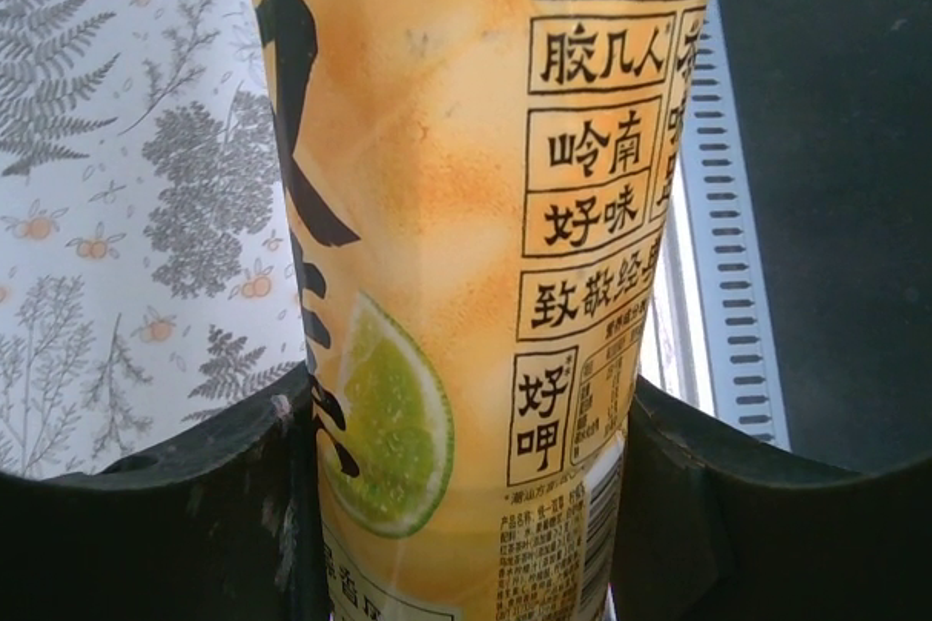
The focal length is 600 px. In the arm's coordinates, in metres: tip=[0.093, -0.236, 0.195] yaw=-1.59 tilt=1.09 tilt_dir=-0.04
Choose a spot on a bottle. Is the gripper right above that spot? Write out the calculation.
Bottle: at (481, 66)
Spot straight below the gripper: (469, 352)
Gap right in the image ~ -0.001 m
Gap up in the image ~ 0.018 m
Image right, in the arm's axes = (cos(yaw), sin(yaw)) = (cos(-1.59), sin(-1.59)) = (-0.019, -1.000)
Image up, in the arm's axes = (-sin(yaw), cos(yaw)) = (1.000, -0.019)
Move = gap right * image right + gap up * image up = -0.001 * (-0.019, -1.000) + 0.018 * (1.000, -0.019) = (0.018, 0.001) m
New position = tip + move = (0.093, -0.236) + (0.018, 0.001) = (0.111, -0.235) m
Distance to move = sqrt(0.018**2 + 0.001**2) = 0.018 m
Lined up (within 0.02 m)? 0.018 < 0.02, so yes
